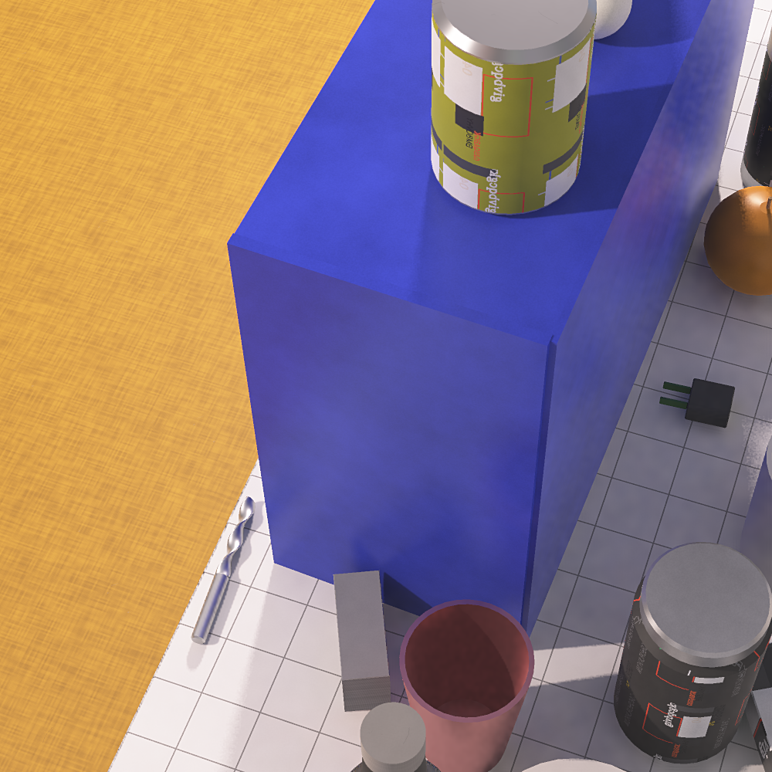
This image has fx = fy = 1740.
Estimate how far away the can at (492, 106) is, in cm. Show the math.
Physical size ~ 7.2 cm
Edges: (432, 106), (586, 107)
Apparent size = sqrt((586 - 432)**2 + (107 - 106)**2) = 154 px
Distance from the camera = focal length * physical size / apparent size = 1740 * 7.2 / 154 = 81.4 cm
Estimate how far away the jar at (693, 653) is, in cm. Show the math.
Physical size ~ 7.3 cm
Edges: (626, 631), (756, 674)
Apparent size = sqrt((756 - 626)**2 + (674 - 631)**2) = 137 px
Distance from the camera = focal length * physical size / apparent size = 1740 * 7.3 / 137 = 92.7 cm
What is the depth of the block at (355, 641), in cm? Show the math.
Physical size ~ 2.7 cm
Edges: (339, 643), (385, 638)
Apparent size = sqrt((385 - 339)**2 + (643 - 638)**2) = 46 px
Distance from the camera = focal length * physical size / apparent size = 1740 * 2.7 / 46 = 102.1 cm
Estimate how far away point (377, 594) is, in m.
1.039
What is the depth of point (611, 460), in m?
1.142
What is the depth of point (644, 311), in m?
1.099
